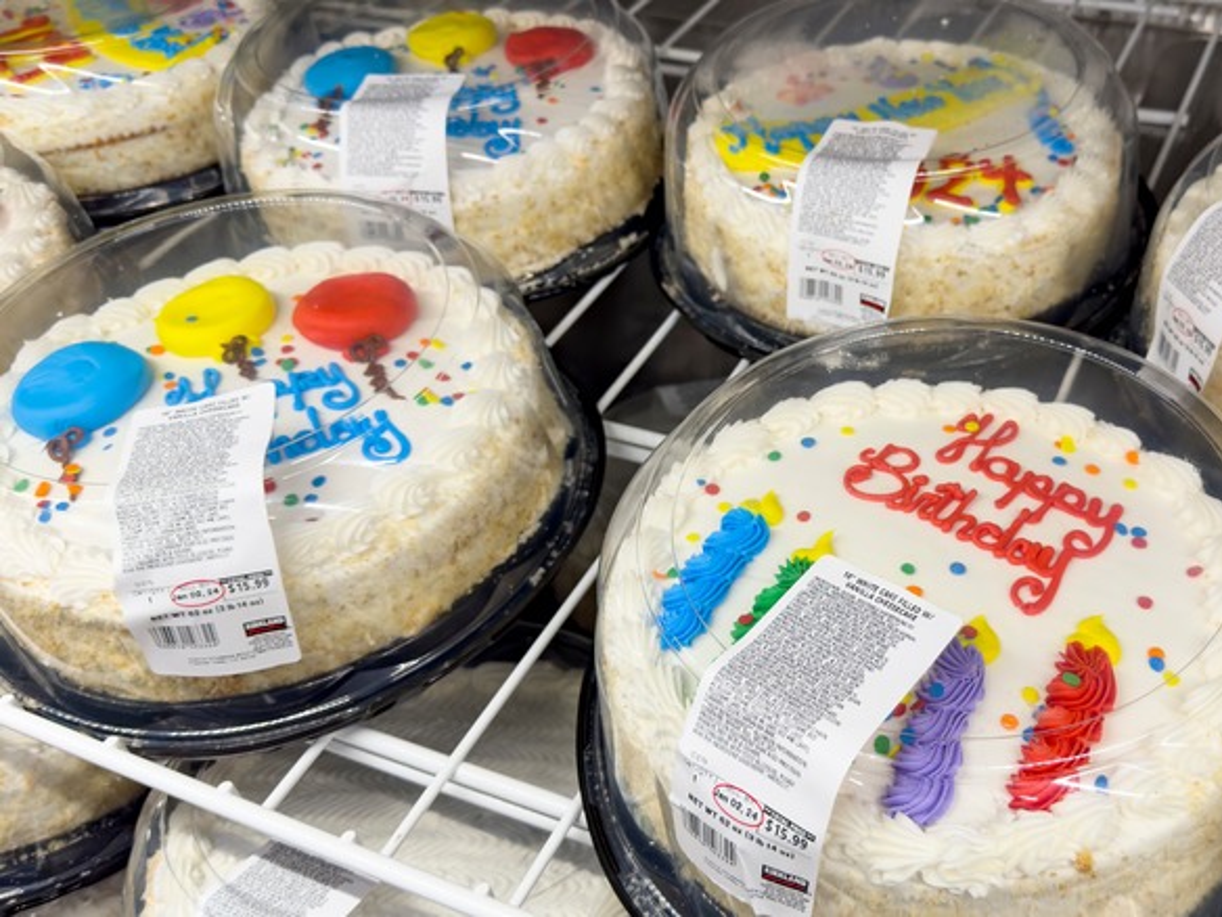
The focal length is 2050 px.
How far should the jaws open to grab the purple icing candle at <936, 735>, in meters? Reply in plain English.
The purple icing candle at <936, 735> is approximately 0.023 m in width.

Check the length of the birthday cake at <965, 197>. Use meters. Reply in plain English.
The maximum extent of the birthday cake at <965, 197> is roughly 0.236 m.

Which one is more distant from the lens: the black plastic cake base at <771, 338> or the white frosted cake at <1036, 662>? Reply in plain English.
Comparing the black plastic cake base at <771, 338> with the white frosted cake at <1036, 662>, the object at greater depth is the black plastic cake base.

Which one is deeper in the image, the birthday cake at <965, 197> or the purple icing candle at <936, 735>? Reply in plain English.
From the camera's viewpoint, the farther of the purple icing candle at <936, 735> and the birthday cake at <965, 197> is the birthday cake.

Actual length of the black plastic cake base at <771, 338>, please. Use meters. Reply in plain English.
The actual length of the black plastic cake base at <771, 338> is close to 0.241 m.

